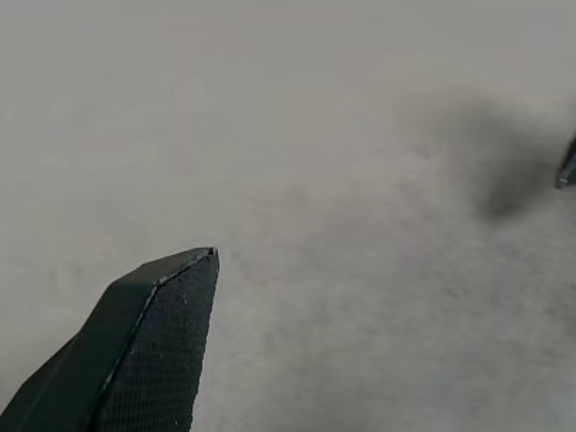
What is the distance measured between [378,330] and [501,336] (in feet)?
0.151

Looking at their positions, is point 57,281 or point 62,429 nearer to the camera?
point 62,429

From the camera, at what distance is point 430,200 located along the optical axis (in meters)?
0.237

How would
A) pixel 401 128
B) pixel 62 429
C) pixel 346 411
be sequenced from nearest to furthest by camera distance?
1. pixel 62 429
2. pixel 346 411
3. pixel 401 128

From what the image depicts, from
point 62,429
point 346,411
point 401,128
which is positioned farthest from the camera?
point 401,128

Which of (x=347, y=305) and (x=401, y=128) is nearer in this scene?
(x=347, y=305)

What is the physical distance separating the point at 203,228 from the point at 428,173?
0.356 ft

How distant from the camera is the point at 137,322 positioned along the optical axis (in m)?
0.071

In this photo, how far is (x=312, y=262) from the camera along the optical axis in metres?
0.199

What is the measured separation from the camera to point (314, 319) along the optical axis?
18.1 cm

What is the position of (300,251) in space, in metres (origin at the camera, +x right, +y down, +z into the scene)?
(0.005, 0.012, 0.202)

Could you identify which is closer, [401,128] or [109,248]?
[109,248]

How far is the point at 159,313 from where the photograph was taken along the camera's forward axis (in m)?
0.077

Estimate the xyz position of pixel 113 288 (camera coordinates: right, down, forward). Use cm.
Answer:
(-2.3, 1.0, 7.7)

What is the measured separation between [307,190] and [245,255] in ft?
0.150

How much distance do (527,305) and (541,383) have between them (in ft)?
0.114

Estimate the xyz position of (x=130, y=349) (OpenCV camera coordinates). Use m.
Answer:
(-0.018, 0.016, 0.068)

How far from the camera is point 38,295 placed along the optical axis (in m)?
0.166

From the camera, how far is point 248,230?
0.203 meters

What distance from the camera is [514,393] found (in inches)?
6.87

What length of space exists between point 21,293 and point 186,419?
9.9 cm

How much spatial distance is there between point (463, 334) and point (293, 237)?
0.226ft

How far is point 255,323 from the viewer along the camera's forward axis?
175 millimetres
